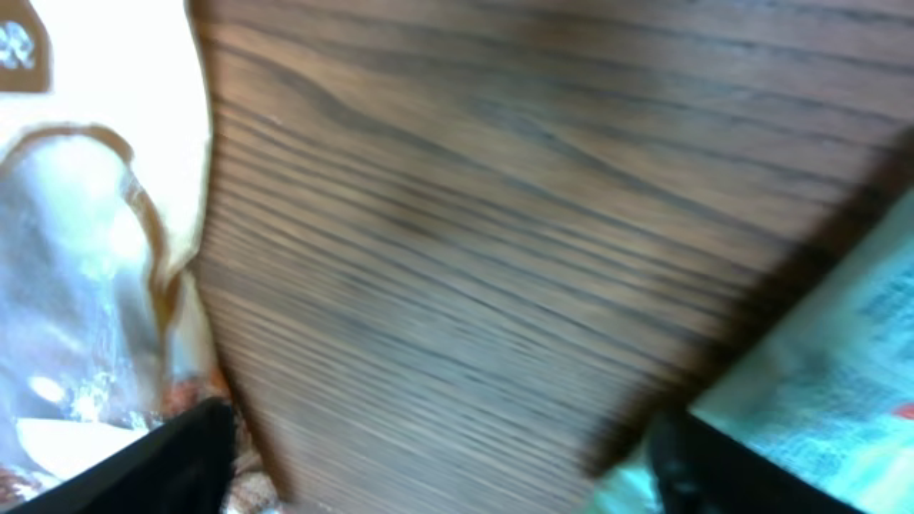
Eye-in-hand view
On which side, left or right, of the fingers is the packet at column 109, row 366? left
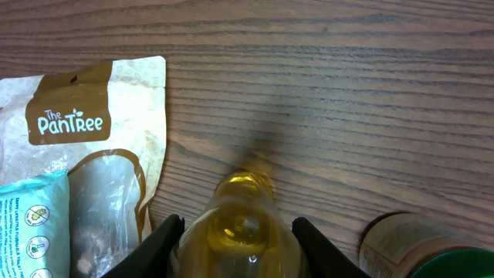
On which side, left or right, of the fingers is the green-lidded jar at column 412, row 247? right
